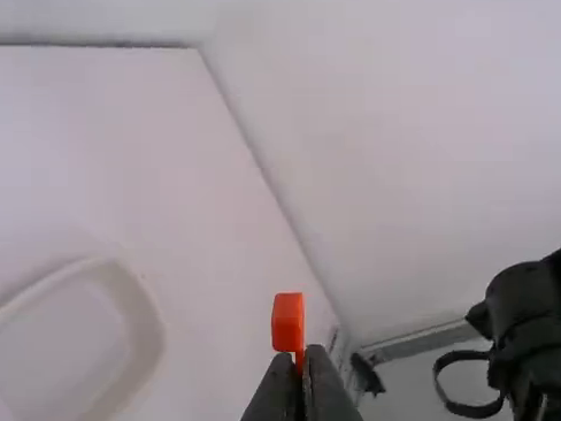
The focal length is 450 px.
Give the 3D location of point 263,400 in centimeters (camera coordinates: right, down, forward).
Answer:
(-0.3, 3.0, 7.0)

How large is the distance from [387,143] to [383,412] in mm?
683

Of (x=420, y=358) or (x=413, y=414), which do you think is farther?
(x=413, y=414)

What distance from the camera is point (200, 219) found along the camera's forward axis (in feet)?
2.391

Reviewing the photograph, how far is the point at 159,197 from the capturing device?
2.161 feet

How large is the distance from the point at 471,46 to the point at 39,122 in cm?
71.0

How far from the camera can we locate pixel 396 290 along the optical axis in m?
0.991

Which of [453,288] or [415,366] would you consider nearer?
[453,288]

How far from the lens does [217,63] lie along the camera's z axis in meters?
0.958

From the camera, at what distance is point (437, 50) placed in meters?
0.817

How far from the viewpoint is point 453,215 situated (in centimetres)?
90.1

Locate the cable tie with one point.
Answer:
(289,322)

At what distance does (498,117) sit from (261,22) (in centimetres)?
49.7

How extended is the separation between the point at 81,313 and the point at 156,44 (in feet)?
1.771

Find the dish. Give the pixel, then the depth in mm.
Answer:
(64,347), 442 mm

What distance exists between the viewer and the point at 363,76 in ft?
2.863

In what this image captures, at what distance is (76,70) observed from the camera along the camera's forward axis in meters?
0.611

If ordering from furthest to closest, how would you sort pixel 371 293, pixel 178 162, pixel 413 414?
1. pixel 413 414
2. pixel 371 293
3. pixel 178 162

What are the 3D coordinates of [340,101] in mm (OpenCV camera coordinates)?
(122, -219, 902)
